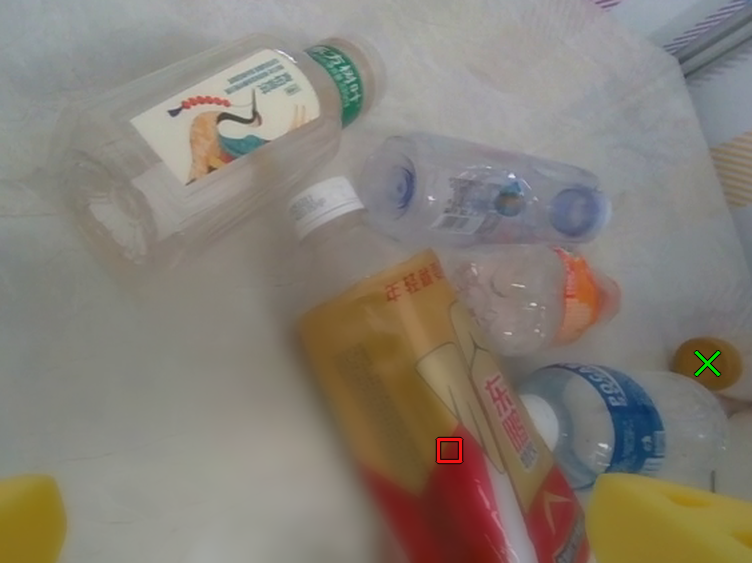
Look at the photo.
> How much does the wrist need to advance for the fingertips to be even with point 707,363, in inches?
10.3
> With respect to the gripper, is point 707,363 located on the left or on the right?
right
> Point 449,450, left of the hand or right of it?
right
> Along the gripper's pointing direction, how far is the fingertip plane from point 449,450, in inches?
3.0
